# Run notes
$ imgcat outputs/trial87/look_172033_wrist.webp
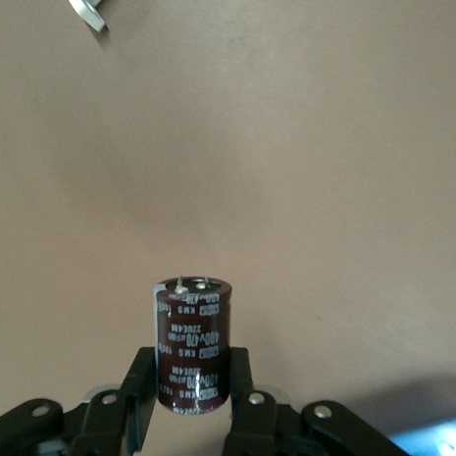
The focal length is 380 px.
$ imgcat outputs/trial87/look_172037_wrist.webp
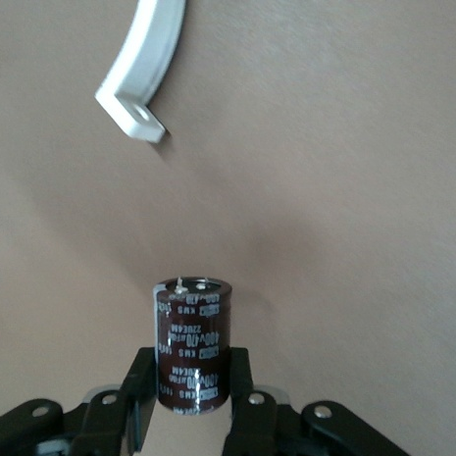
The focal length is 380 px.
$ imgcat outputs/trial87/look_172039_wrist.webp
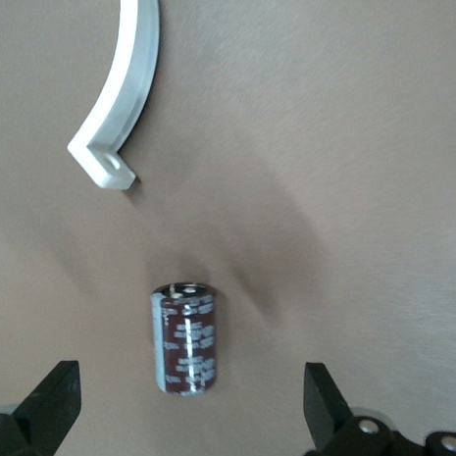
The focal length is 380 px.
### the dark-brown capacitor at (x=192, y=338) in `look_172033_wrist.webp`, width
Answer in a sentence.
Width-wise, the dark-brown capacitor at (x=192, y=338) in `look_172033_wrist.webp` comes in at 0.027 m.

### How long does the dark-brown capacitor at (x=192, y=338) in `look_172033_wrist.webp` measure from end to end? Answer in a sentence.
In the real world, the longest dimension of the dark-brown capacitor at (x=192, y=338) in `look_172033_wrist.webp` is about 0.051 m.

